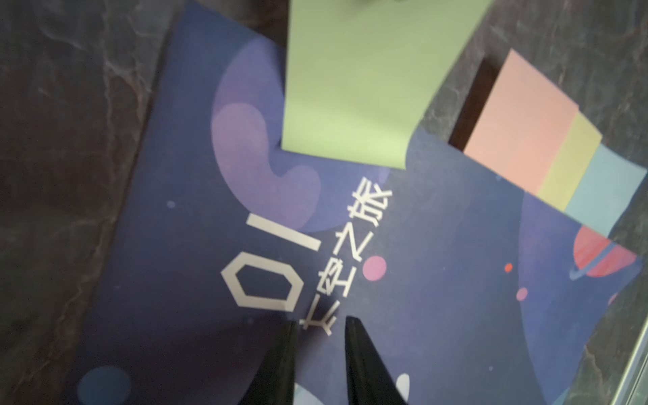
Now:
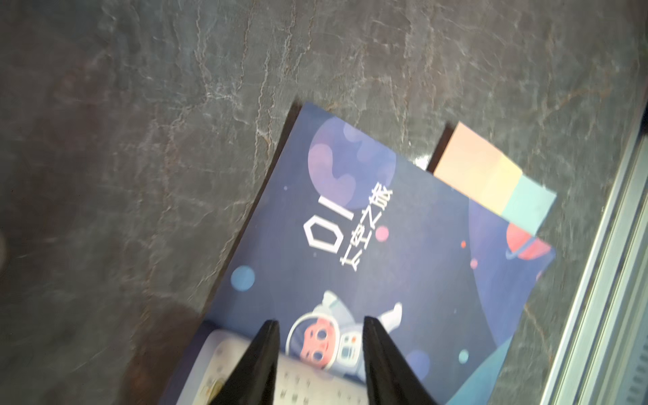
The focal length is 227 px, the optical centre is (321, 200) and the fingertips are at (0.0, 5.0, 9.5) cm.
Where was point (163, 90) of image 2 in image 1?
out of view
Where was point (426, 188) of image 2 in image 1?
[451, 179]
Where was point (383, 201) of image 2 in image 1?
[375, 211]
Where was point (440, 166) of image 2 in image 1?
[475, 137]
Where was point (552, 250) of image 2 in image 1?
[637, 260]
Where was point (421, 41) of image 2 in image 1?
out of view
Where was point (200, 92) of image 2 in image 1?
out of view
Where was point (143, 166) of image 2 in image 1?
out of view
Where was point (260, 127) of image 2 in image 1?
[113, 56]
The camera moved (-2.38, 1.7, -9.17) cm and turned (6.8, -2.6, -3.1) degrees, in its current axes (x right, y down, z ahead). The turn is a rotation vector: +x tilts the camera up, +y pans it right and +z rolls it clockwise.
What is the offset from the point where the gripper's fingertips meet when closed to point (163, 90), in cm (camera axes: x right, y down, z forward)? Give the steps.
Same point in image 1: out of view, so can't triangulate
Estimated depth ≈ 16.9 cm
Right of the camera ≈ -11.8 cm
Down from the camera ≈ -7.7 cm
From the fingertips = (right, down, depth) - fingertips = (-11.8, -7.7, 16.9) - (0.0, 5.0, 9.5) = (-11.8, -12.7, 7.4) cm
Would closing now pinch that exact spot? no
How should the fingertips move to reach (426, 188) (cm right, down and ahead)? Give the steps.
Same point in image 1: (451, 179)
Lens distortion: small
Corrected for the turn = (451, 179) rotated by (-6.8, 2.6, 3.1) degrees = (465, 213)
Shift in x = 465 - 426 = 39 px
Pixels from centre = 465 - 321 = 144 px
Depth = (focal length * move right - pixels from centre * move ahead) / shift = (227 * (-2.38) - 144 * (-9.17)) / 39 = (-540.26 - (-1320.48)) / 39 = 780.22 / 39 = 20.0 cm
Right of the camera = (x - centre x) * depth / focal length = (426 - 321) * 20.0 / 227 = 9.3 cm
Down from the camera = (y - centre y) * depth / focal length = (188 - 200) * 20.0 / 227 = -1.1 cm
From the fingertips = (right, down, depth) - fingertips = (9.3, -1.1, 20.0) - (0.0, 5.0, 9.5) = (9.3, -6.1, 10.5) cm
Would closing now pinch that exact spot? no
